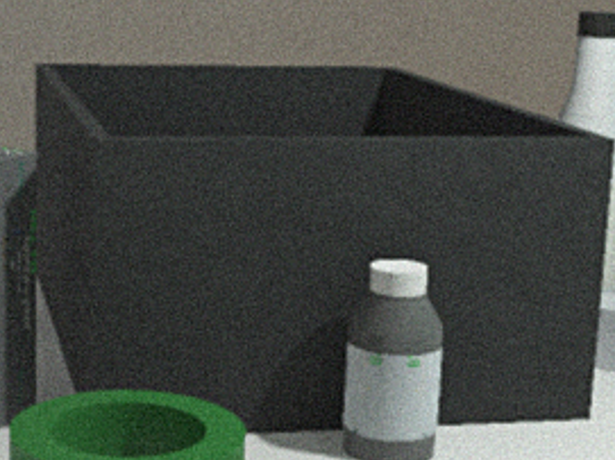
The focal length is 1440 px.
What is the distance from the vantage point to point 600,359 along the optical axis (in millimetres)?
975

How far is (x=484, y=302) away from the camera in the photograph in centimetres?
84.1

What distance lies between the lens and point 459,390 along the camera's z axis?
849 millimetres

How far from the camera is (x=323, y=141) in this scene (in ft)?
2.606

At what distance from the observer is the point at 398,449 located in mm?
781

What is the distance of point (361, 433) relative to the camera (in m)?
0.784
